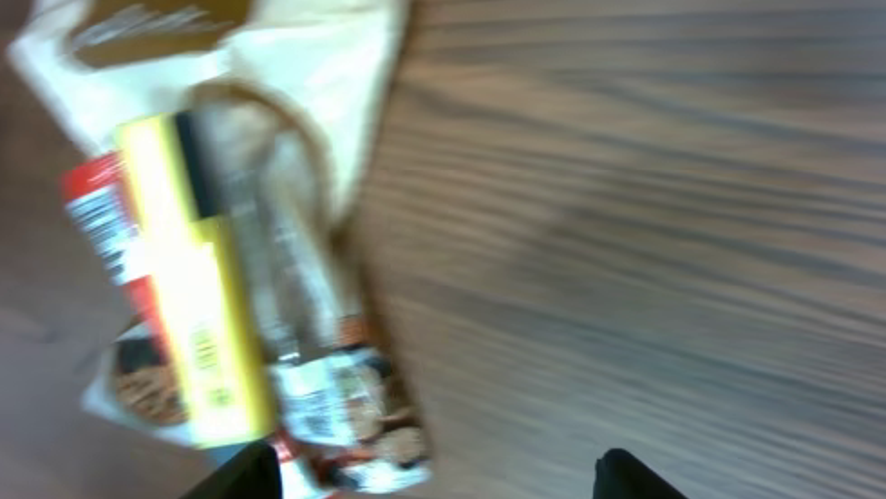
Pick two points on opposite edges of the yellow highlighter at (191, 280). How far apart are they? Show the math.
Real size ~ 2.6 cm
Edge pixels: (156, 290), (238, 268)
Size in pixels = sqrt((238 - 156)**2 + (290 - 268)**2) = 85 px
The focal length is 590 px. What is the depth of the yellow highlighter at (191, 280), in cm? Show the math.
Distance from the camera = focal length * real size / size in pixels = 590 * 2.6 / 85 = 18.0 cm
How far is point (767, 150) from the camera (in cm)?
14.7
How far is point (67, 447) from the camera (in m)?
0.371
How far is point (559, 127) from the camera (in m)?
0.170
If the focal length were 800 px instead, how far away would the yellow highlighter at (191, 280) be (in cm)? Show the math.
Distance from the camera = focal length * real size / size in pixels = 800 * 2.6 / 85 = 24.5 cm
